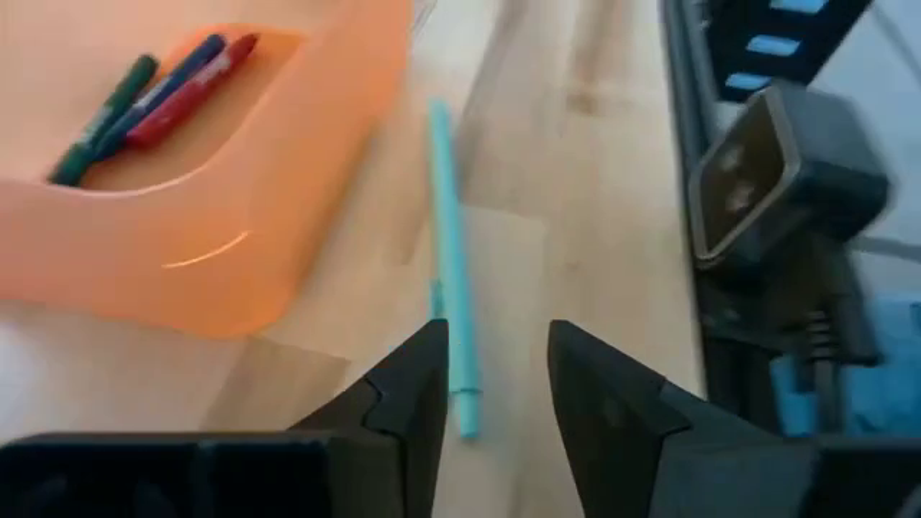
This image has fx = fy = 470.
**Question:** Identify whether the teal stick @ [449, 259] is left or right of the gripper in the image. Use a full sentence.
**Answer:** The teal stick @ [449, 259] is positioned to the gripper's left.

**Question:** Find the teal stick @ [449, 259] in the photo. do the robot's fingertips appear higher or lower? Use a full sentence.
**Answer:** In the photo, the robot's fingertips appear lower than the teal stick @ [449, 259].

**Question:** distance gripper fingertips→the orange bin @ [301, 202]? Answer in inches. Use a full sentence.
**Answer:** The distance from the fingertips to the orange bin @ [301, 202] is 3.1 inches.

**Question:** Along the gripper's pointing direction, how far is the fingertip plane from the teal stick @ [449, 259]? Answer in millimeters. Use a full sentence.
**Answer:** The axial distance from the jaws to the teal stick @ [449, 259] is 50 millimeters.

